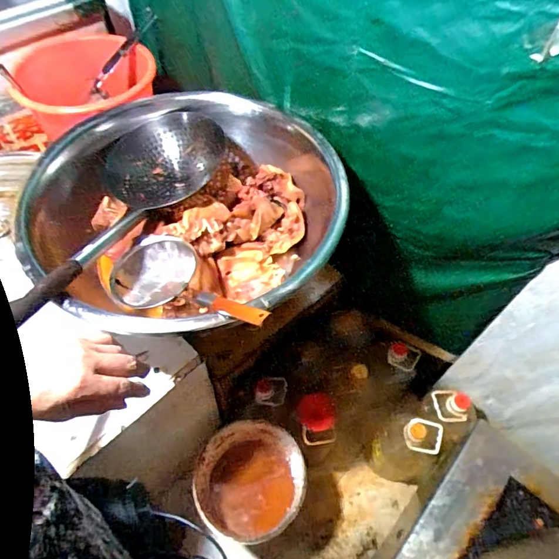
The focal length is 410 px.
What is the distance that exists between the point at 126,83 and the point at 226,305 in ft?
3.033

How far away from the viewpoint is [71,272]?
0.713 metres

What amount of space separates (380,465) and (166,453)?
2.185ft

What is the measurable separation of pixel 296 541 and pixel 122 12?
1.882 metres

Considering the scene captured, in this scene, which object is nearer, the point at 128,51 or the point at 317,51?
the point at 317,51

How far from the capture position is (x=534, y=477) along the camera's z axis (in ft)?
3.270

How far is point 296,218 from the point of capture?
0.960 metres

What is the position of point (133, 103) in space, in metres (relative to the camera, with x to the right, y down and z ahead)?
(-0.378, -0.456, 1.051)

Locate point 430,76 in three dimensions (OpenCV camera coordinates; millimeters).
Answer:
(280, -377, 752)

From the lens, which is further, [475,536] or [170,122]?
[170,122]

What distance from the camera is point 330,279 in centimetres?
111.8

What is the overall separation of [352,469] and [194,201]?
1.033m

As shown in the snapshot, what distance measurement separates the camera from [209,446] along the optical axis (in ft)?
3.782

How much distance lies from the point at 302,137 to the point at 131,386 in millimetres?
786

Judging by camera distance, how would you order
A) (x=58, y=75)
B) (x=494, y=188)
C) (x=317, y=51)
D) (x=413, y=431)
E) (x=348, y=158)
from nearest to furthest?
(x=494, y=188)
(x=317, y=51)
(x=348, y=158)
(x=413, y=431)
(x=58, y=75)

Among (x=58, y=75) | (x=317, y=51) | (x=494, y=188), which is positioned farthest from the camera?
(x=58, y=75)

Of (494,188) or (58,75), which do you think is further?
(58,75)

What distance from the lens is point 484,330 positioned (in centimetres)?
110.6

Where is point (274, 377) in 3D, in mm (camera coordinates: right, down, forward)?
(-15, 288, 1186)

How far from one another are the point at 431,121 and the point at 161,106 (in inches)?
26.15

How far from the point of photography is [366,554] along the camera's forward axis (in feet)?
4.053

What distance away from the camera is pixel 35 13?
126.2 cm

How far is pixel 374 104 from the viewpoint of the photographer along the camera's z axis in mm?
861
